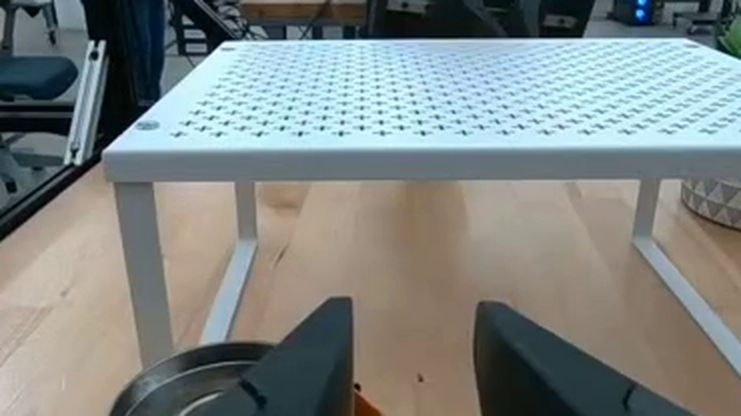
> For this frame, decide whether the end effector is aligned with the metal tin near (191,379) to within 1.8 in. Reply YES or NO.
NO
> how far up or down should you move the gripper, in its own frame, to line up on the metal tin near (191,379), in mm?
74 mm down
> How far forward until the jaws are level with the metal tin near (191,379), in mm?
94 mm
